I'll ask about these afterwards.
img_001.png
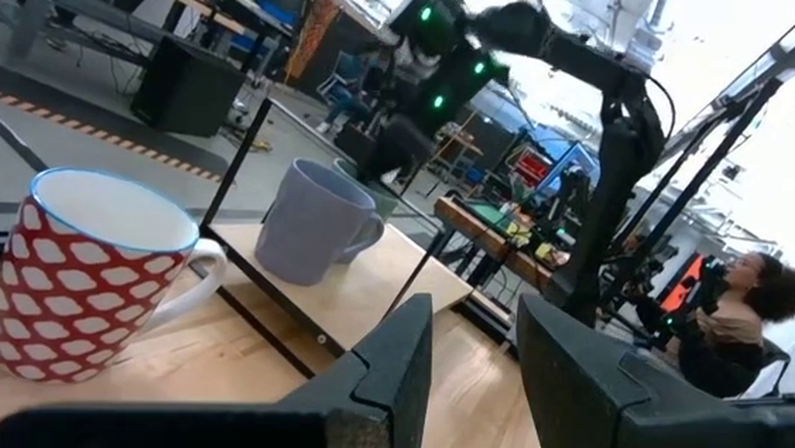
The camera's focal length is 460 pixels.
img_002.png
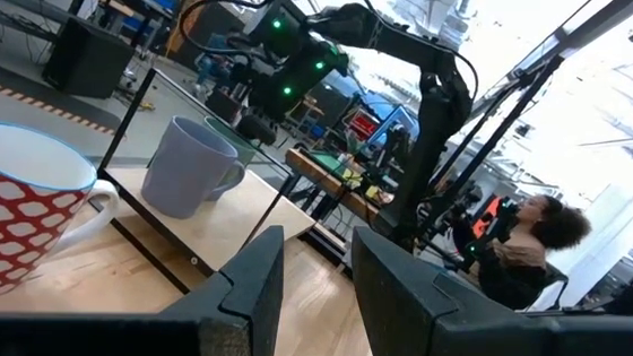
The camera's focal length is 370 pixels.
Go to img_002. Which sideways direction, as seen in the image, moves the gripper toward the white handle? Left.
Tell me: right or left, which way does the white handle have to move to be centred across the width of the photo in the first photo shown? Right.
